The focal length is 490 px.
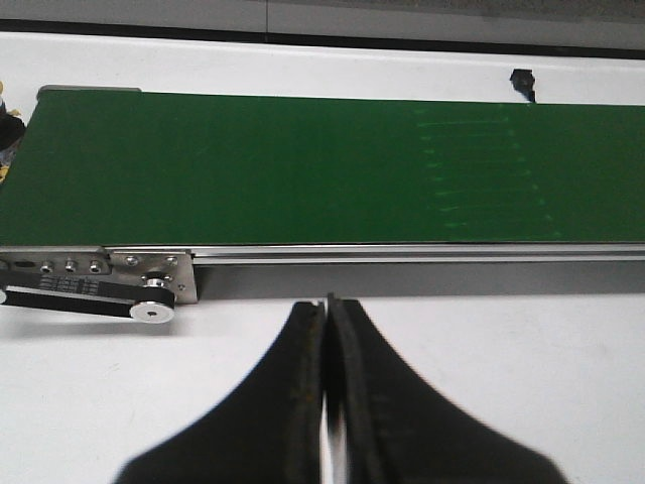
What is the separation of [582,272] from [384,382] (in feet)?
1.285

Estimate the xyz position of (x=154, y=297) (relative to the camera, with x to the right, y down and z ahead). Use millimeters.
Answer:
(-107, 50, 316)

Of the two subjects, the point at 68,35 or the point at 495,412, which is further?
the point at 68,35

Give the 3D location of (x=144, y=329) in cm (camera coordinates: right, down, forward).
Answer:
(-12.6, 7.7, 35.0)

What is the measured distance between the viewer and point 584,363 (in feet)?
1.191

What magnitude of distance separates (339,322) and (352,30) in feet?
1.717

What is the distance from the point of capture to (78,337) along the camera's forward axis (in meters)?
0.343

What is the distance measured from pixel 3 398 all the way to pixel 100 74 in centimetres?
32.9

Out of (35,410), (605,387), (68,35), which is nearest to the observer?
(35,410)

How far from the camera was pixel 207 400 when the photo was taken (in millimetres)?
324

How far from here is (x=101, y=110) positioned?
382mm

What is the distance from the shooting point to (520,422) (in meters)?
0.333

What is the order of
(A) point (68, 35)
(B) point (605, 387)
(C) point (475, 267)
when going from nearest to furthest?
(B) point (605, 387) → (C) point (475, 267) → (A) point (68, 35)

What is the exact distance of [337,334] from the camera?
0.104m

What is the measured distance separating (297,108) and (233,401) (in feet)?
1.148

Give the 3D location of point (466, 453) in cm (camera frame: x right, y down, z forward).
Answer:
(1.8, 2.9, 6.1)

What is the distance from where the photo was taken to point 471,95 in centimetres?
54.7

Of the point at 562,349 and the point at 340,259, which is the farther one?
the point at 562,349

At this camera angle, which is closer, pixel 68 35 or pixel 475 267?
pixel 475 267

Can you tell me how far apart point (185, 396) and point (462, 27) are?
0.489 m

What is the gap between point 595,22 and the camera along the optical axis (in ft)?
1.899

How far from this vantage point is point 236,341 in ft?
1.150

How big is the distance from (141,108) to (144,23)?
8.71 inches
